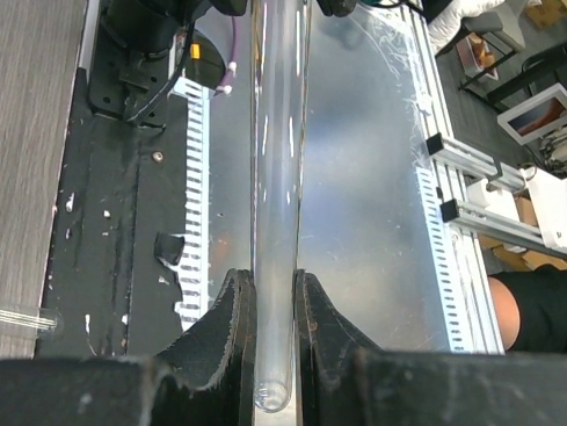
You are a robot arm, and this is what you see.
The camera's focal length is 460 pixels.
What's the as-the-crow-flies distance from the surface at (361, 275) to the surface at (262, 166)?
40.5 cm

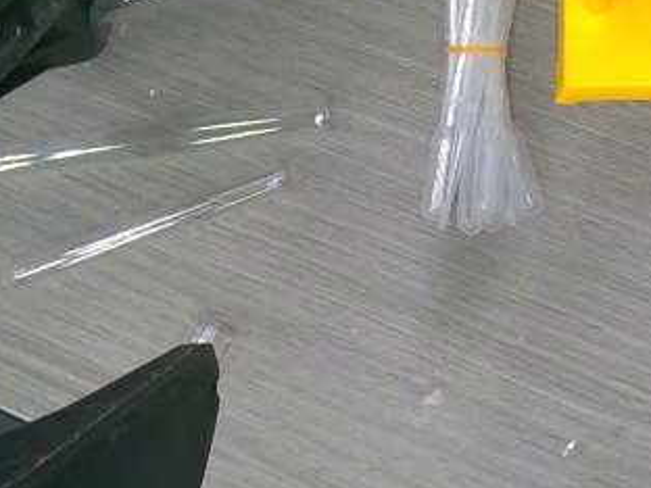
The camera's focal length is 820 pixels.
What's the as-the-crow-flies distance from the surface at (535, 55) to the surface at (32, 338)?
27.3 cm

